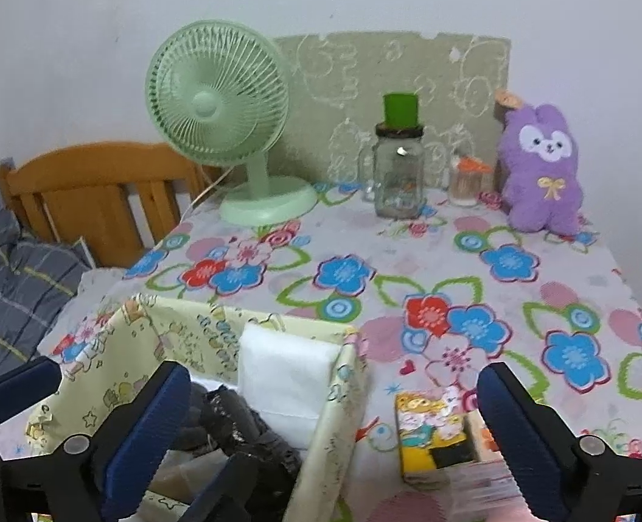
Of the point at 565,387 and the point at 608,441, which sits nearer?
the point at 608,441

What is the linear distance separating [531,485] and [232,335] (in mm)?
242

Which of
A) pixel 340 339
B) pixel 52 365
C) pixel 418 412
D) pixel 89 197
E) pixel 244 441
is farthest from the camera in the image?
pixel 89 197

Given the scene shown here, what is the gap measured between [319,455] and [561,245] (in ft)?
1.58

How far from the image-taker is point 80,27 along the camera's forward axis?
63.6cm

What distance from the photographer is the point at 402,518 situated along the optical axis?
8.44 inches

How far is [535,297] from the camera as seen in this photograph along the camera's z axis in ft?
1.28

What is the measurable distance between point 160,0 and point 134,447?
81.6 centimetres

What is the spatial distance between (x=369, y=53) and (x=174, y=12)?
0.41 metres

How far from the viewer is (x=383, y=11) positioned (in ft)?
1.72

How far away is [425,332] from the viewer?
367 mm

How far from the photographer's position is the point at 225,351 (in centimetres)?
28.9

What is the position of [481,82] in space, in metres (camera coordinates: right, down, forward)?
(0.271, -0.305, 0.545)

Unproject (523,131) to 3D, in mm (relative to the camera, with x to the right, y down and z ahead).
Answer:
(317, -204, 505)

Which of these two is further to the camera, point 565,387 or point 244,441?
point 565,387

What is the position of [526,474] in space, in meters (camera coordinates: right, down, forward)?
(0.051, 0.054, 0.073)

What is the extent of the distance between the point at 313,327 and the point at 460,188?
1.432 feet

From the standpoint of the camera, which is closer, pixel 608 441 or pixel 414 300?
pixel 608 441

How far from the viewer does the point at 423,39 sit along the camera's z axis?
53.3 centimetres

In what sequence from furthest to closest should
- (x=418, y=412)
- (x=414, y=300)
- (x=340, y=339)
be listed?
(x=414, y=300) → (x=418, y=412) → (x=340, y=339)

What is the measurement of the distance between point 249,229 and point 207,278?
131mm

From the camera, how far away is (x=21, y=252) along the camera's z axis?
0.90 metres

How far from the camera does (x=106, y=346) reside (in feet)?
0.86
